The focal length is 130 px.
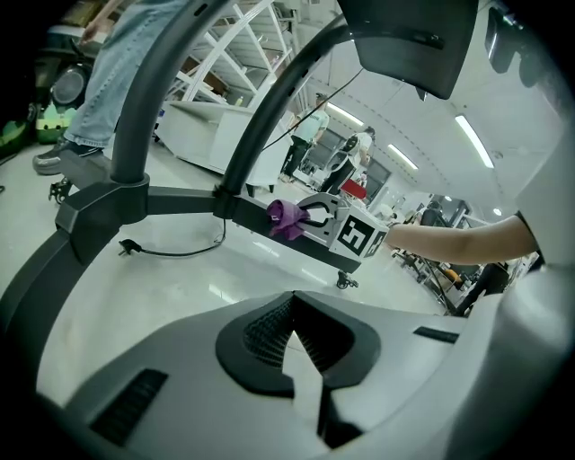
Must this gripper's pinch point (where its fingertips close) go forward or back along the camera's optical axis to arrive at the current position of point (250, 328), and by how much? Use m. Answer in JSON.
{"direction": "back", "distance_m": 0.050}

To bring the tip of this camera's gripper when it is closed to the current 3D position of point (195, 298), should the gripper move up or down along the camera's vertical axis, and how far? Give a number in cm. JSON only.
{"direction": "down", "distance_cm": 7.0}

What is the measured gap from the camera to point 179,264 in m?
0.21

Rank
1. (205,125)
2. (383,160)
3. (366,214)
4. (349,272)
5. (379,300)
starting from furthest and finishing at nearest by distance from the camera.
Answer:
(383,160)
(205,125)
(379,300)
(349,272)
(366,214)

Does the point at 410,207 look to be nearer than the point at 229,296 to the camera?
No

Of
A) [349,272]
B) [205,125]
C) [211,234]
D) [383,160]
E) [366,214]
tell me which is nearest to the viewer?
[366,214]

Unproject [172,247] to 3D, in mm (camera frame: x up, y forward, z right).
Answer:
(-46, 230, -244)

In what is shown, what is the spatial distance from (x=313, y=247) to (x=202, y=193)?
0.955ft

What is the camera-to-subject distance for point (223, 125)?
57.9 cm

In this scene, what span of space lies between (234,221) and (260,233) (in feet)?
0.22

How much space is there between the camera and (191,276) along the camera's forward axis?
21.3 centimetres

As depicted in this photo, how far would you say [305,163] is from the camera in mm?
4939

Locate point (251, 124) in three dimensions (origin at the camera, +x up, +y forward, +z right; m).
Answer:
(0.195, 0.220, -0.072)

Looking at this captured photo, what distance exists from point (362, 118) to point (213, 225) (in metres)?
4.95

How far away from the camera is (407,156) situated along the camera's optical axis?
3.32 metres

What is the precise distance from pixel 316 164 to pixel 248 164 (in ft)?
17.67

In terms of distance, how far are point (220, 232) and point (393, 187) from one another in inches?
245.38

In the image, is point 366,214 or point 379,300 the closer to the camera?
point 366,214

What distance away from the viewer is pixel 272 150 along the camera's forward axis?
0.70 meters

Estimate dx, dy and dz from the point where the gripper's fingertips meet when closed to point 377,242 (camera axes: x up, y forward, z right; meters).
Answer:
(0.026, 0.090, 0.140)

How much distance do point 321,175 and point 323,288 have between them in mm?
5115

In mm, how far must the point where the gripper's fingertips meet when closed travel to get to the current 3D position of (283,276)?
255

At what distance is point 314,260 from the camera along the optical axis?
1.660ft

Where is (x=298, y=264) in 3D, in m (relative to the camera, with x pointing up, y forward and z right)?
(-0.128, 0.431, 0.033)

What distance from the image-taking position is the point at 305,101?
3655 millimetres

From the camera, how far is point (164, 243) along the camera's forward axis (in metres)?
0.23

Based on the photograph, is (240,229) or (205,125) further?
(205,125)
